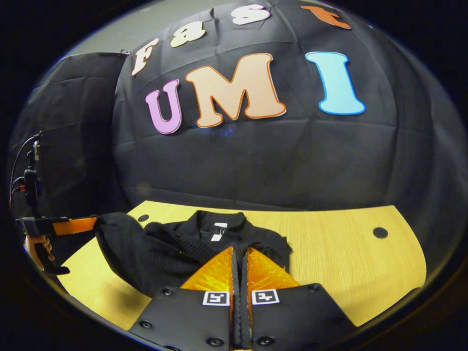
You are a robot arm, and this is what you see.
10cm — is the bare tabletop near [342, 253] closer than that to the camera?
No
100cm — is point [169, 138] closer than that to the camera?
Yes
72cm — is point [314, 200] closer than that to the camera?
Yes
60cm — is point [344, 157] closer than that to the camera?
Yes
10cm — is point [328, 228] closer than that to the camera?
No
